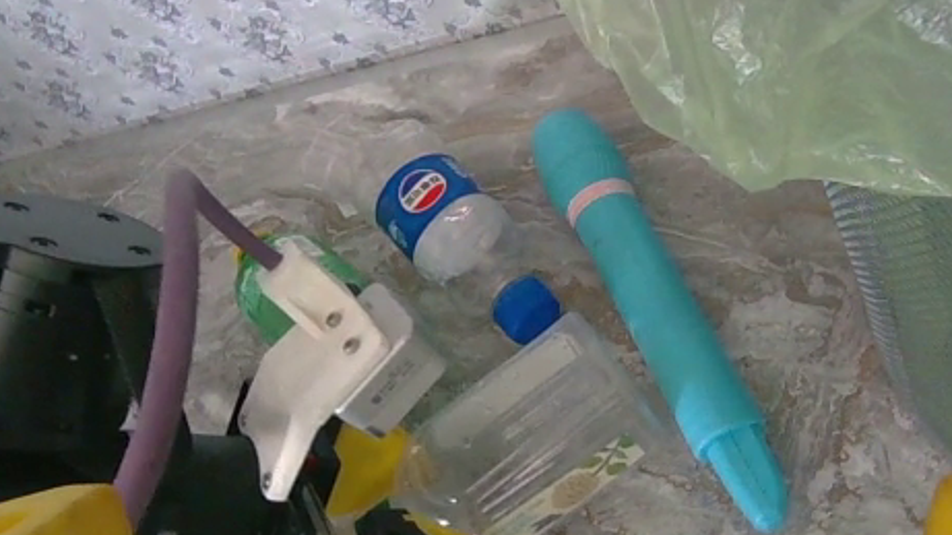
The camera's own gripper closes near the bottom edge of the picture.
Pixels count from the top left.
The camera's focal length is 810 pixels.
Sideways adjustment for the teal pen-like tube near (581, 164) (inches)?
Right by 1.2 in.
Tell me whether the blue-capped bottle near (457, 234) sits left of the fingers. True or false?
True.
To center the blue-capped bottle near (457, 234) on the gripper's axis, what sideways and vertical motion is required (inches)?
Left by 1.3 in / down by 4.4 in.
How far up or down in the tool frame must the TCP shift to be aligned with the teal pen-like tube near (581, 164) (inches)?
Down by 3.1 in.
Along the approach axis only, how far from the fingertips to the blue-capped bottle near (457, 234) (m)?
0.298 m.
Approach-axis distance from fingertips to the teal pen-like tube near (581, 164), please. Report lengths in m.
0.314 m.
